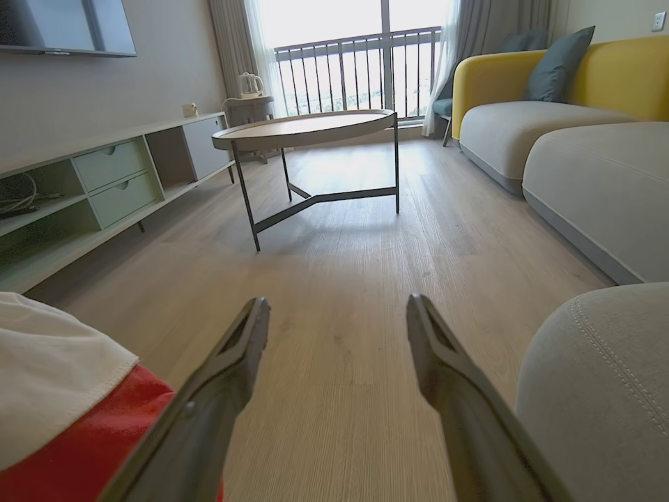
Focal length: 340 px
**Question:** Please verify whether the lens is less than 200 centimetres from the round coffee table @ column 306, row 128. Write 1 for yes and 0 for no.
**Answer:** 1

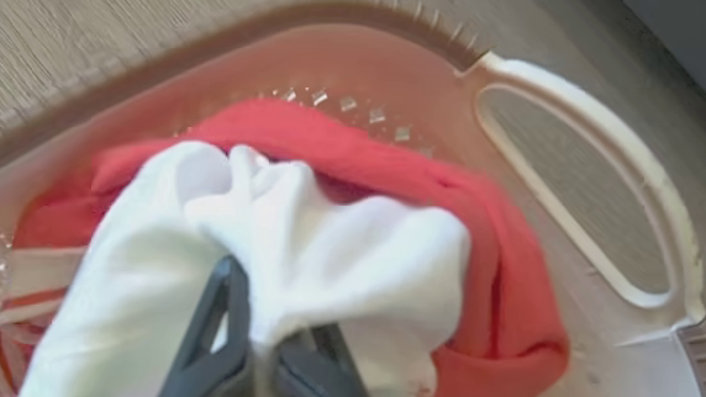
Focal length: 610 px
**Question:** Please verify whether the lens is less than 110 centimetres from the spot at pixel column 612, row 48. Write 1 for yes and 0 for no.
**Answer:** 1

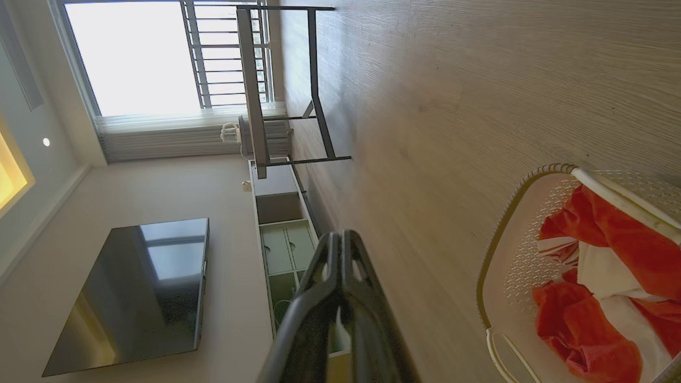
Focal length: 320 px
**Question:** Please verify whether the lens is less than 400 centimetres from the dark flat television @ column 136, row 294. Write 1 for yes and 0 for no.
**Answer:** 1

